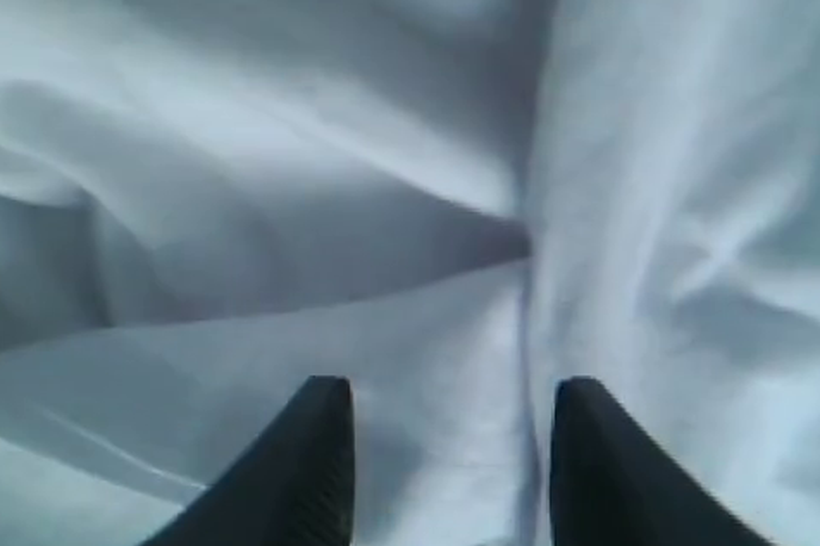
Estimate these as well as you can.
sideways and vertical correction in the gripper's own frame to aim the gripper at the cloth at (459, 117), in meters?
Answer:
0.001 right, 0.031 up
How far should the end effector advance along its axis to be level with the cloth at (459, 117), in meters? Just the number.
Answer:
0.062
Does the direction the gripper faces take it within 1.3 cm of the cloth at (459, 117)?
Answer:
No.
